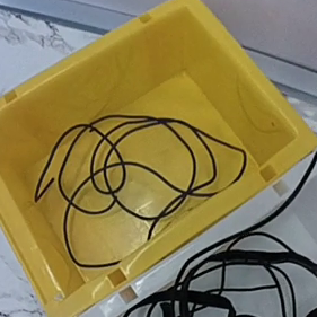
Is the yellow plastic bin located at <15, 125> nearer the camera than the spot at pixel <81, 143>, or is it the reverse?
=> yellow plastic bin located at <15, 125>
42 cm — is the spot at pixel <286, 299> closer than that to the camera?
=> yes
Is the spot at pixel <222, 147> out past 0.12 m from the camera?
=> yes
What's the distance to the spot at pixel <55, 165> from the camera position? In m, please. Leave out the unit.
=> 0.268
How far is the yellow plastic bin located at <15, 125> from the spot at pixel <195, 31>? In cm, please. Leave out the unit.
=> 12.1
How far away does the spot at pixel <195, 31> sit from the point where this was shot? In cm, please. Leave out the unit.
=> 22.4
